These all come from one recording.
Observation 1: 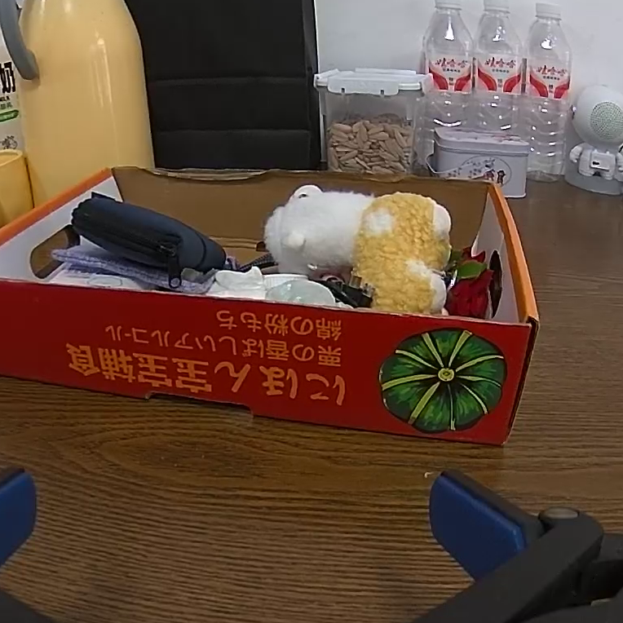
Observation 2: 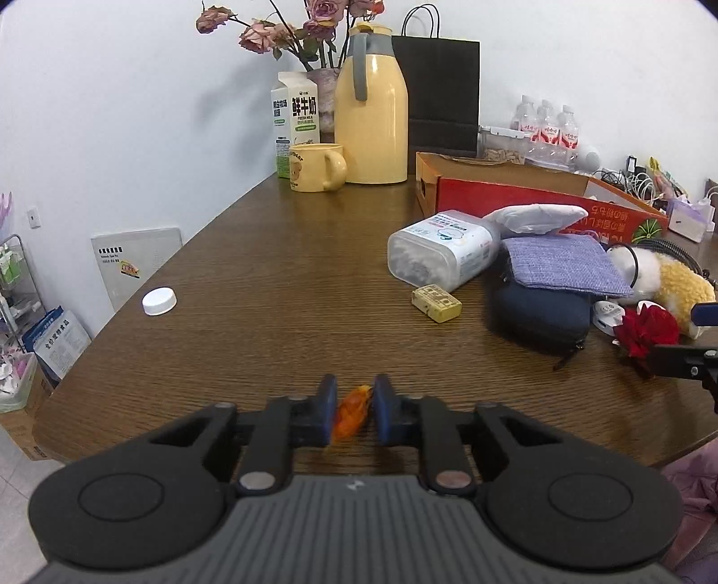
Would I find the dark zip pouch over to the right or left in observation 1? Left
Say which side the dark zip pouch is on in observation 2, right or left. Right
